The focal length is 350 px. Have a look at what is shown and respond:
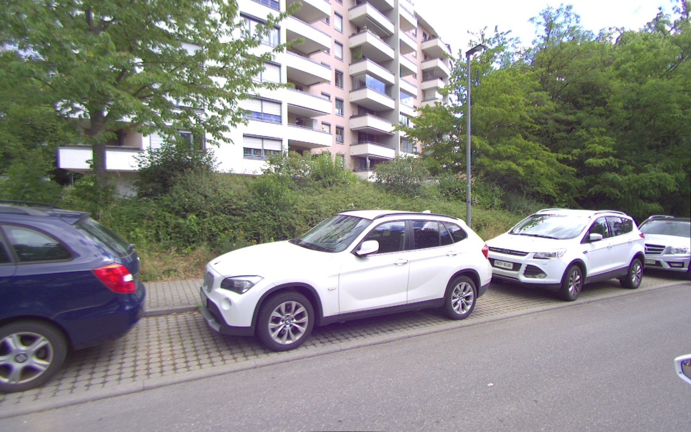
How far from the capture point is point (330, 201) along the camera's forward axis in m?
10.0

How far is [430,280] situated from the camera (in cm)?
500

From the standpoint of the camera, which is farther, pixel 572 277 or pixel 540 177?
pixel 540 177

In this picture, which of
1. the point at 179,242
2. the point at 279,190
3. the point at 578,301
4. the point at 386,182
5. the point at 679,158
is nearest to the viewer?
the point at 578,301

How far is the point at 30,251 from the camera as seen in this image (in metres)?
3.20

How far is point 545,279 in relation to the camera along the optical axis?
6499mm

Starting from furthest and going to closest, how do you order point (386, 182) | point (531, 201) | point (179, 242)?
point (531, 201), point (386, 182), point (179, 242)

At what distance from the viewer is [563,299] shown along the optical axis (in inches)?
262

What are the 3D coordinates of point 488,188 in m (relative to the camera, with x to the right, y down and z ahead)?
(5.68, -1.17, 14.34)

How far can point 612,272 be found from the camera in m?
7.76

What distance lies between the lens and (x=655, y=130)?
56.2ft

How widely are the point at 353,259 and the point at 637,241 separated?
774 centimetres

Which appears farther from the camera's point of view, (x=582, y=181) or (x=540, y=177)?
(x=582, y=181)

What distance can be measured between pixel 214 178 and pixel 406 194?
20.5 ft

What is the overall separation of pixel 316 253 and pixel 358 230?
67 cm

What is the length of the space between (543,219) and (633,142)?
40.4 feet

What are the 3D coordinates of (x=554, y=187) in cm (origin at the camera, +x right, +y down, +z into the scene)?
(1018, -150, 1748)

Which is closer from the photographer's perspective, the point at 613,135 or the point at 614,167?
the point at 613,135

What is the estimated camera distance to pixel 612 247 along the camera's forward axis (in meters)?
7.56

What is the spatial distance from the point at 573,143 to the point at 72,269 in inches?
803

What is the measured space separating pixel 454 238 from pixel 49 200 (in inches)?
306

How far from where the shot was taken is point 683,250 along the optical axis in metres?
9.33

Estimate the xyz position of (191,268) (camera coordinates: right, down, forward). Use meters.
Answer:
(-3.19, 0.98, 7.20)
